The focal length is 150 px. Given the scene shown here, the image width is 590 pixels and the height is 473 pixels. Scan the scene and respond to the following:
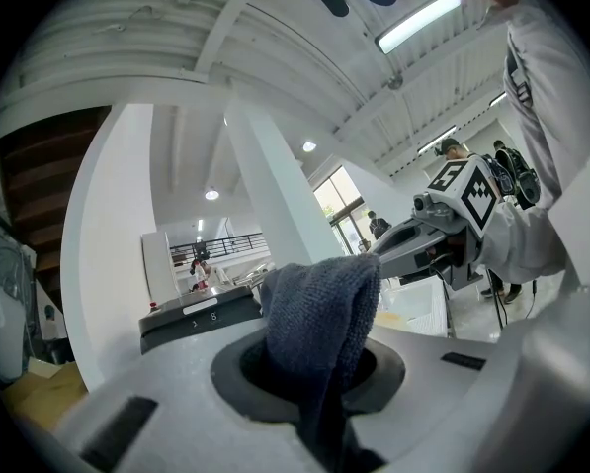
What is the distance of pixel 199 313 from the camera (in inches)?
18.06

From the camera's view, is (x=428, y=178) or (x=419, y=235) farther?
(x=428, y=178)

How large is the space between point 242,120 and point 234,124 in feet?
0.454

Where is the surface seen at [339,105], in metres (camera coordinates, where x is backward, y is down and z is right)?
(-1.521, -1.691, 0.551)

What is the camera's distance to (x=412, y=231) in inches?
7.58

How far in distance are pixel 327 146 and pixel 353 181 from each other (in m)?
3.918

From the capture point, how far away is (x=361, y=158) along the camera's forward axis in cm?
262.8

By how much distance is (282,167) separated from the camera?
646 mm

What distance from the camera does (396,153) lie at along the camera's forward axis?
2838mm

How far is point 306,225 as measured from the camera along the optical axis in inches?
22.47

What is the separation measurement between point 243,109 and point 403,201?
5.202 meters

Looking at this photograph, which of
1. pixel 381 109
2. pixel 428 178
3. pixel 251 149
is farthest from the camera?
pixel 428 178

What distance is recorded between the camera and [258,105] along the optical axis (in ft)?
2.818

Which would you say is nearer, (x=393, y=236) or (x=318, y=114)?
(x=393, y=236)

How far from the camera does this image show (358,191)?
5163 millimetres

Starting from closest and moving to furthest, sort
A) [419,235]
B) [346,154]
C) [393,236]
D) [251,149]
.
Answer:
[419,235], [393,236], [251,149], [346,154]

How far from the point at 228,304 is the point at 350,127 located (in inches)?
96.02

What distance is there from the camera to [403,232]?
7.97 inches

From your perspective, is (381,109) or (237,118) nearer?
(237,118)

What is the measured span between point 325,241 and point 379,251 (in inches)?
15.20

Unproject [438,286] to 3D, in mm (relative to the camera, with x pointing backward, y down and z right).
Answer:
(-711, 324, 933)

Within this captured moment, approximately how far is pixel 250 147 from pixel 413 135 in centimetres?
377.3

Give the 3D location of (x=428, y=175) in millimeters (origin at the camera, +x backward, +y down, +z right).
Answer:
(-3450, -1904, 4056)
